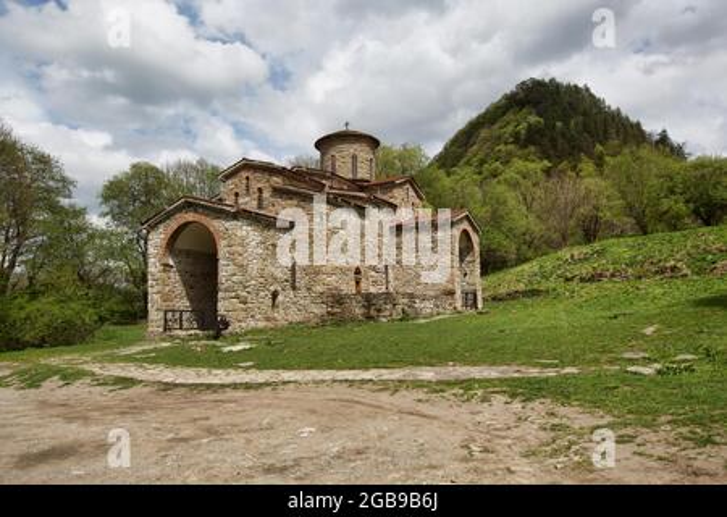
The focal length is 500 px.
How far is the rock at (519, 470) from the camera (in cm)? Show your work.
Edges: (507, 469), (532, 469)
Actual size ~ 21.1 cm
Apparent size = 532 - 507 = 25 px
Distance = focal length * actual size / apparent size = 500 * 21.1 / 25 = 422.0 cm
